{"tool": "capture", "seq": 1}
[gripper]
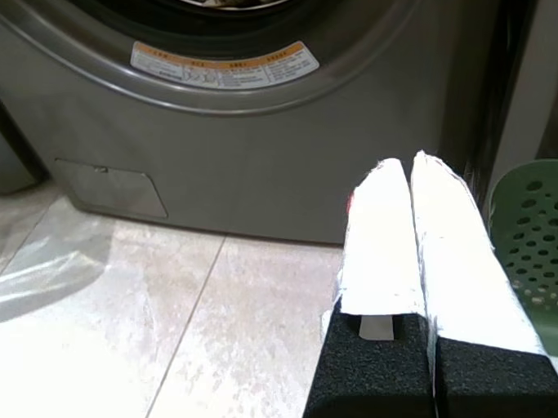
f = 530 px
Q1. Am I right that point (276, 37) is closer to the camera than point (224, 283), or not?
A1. yes

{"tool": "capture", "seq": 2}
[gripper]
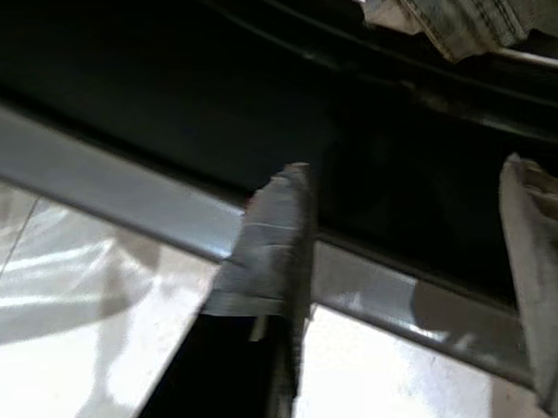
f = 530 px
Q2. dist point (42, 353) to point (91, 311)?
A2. around 0.070m

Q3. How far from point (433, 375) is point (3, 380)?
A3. around 0.464m

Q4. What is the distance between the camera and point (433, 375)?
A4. around 0.529m

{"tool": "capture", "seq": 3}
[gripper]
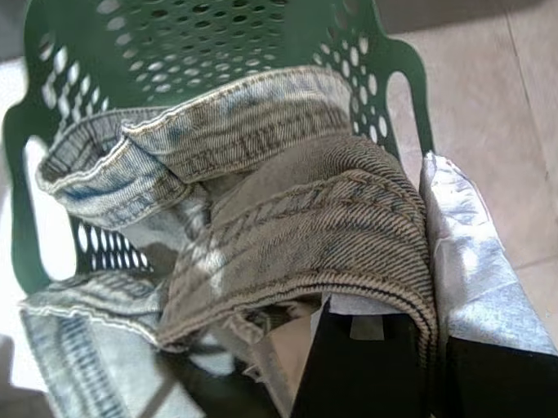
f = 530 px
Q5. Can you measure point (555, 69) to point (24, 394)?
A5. around 0.886m

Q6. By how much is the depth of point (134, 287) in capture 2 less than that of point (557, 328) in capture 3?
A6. 0.136m

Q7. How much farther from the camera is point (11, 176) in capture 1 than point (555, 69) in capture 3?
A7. 0.190m

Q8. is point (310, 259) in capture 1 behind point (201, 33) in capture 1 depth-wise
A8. yes

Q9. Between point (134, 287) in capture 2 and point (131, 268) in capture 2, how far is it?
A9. around 0.021m

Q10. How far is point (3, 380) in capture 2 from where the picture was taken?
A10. around 0.629m

